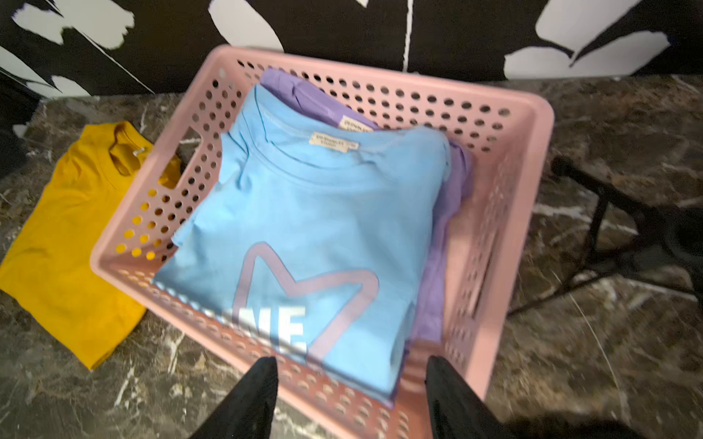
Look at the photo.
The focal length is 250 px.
Between the spot at pixel (223, 419) and the spot at pixel (216, 322), the object deeper in the scene is the spot at pixel (216, 322).
By my estimate, the spot at pixel (494, 131) is 8 inches from the camera.
Seen from the camera, of the spot at pixel (549, 198) and the spot at pixel (179, 15) the further one is the spot at pixel (179, 15).
In this image, the depth of the spot at pixel (141, 378) is roughly 11 inches.
